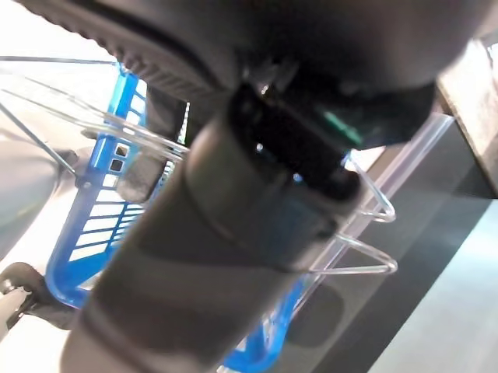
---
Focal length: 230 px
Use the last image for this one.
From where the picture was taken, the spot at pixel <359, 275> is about 19.0 inches away.
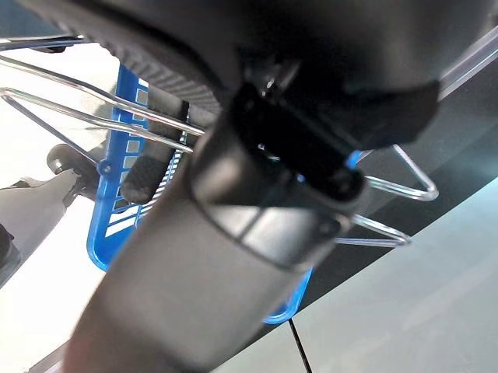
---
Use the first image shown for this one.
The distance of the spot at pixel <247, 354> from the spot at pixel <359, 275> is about 13.1 inches.
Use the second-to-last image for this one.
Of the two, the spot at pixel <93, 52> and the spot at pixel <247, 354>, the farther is the spot at pixel <93, 52>.
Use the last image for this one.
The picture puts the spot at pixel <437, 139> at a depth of 16.6 inches.
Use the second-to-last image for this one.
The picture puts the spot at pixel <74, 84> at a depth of 16.6 inches.
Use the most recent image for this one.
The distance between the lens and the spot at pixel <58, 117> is 15.5 inches.
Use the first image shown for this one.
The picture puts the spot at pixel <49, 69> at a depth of 16.0 inches.
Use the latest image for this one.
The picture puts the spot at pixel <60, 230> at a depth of 18.8 inches.
